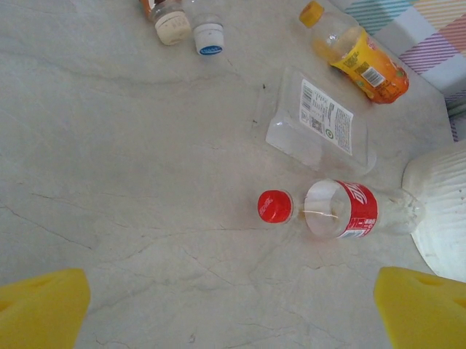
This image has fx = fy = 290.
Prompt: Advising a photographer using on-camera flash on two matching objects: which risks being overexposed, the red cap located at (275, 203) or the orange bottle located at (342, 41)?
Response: the red cap

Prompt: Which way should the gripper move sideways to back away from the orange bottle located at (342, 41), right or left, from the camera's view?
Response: left

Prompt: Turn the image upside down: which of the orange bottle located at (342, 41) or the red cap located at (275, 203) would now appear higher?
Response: the red cap

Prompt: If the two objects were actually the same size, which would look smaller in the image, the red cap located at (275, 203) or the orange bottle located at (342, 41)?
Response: the orange bottle

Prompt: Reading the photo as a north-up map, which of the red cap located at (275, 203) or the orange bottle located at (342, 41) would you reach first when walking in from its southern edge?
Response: the red cap

